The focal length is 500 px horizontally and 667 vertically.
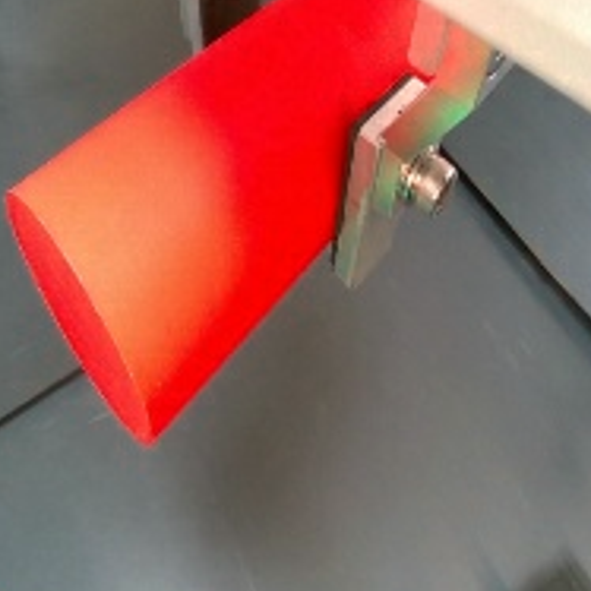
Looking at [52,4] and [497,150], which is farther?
[497,150]

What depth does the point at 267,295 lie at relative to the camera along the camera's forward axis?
125mm

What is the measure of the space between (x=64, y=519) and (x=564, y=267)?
0.334 meters

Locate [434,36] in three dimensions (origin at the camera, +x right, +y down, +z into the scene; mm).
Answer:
(31, -43, 111)

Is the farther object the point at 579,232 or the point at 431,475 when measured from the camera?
the point at 579,232

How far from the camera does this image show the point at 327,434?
295 millimetres

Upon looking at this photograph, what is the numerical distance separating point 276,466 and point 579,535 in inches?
6.64

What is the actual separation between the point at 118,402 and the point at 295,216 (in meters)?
0.056

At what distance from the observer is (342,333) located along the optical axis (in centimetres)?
32.5

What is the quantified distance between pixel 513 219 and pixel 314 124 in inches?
11.00

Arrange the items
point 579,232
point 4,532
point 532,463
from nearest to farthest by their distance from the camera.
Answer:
point 4,532 → point 532,463 → point 579,232

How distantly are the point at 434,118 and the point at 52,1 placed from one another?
0.230 meters

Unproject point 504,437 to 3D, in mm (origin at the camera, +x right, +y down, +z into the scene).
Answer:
(123, 63, 305)

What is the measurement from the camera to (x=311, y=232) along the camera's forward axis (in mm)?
133

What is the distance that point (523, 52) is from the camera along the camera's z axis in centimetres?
6.6

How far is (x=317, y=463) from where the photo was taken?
28.8 cm

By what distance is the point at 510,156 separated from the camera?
0.365 metres

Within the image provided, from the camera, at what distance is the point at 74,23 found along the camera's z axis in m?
0.262

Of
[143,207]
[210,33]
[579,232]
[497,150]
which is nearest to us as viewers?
[143,207]

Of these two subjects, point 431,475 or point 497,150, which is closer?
point 431,475

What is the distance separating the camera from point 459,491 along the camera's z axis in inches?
11.36

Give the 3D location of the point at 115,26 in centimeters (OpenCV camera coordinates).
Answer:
(-10.3, -11.5, 27.2)

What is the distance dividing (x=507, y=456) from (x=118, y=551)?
22.4 cm
